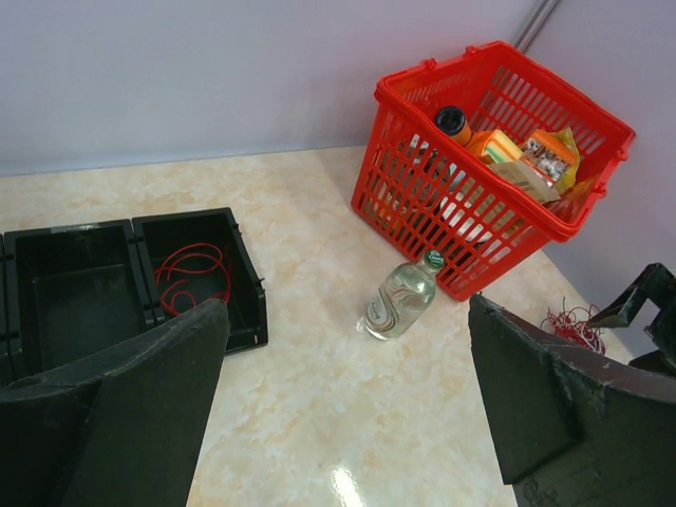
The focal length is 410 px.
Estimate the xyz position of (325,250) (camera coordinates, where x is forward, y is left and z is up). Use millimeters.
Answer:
(657, 28, 5)

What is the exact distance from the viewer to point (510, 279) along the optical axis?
759 mm

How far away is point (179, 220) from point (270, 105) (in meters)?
0.29

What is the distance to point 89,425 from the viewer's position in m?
0.07

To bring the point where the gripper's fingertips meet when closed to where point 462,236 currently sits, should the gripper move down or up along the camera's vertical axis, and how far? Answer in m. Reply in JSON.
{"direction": "up", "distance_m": 0.045}

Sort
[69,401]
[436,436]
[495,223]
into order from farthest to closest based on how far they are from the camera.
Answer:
[495,223], [436,436], [69,401]

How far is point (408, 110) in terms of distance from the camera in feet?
1.72

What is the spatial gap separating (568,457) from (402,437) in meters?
0.47

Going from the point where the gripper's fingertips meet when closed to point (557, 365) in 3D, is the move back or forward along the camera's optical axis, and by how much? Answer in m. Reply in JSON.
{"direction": "back", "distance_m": 0.063}

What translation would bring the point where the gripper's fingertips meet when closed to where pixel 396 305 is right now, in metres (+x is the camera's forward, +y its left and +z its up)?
(0.369, -0.066, -0.045)

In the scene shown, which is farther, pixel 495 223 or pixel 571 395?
pixel 495 223

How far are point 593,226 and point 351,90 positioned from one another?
546mm

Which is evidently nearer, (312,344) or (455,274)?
(312,344)

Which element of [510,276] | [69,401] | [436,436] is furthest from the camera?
[510,276]

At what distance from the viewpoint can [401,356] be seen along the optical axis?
1.918 ft

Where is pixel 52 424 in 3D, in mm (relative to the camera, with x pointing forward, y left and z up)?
(62, 44, -26)

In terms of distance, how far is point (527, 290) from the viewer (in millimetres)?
756

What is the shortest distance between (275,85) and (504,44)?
0.46 meters

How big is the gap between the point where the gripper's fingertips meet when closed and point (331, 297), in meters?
0.46

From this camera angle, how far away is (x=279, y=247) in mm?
632

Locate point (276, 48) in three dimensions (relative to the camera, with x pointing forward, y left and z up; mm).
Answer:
(616, 101, 310)

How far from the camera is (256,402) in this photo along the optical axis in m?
0.48

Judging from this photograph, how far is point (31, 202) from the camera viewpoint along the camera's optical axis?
545mm

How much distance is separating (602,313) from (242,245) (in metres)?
0.51

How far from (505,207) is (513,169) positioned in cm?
21.1

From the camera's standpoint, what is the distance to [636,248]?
2.505 feet
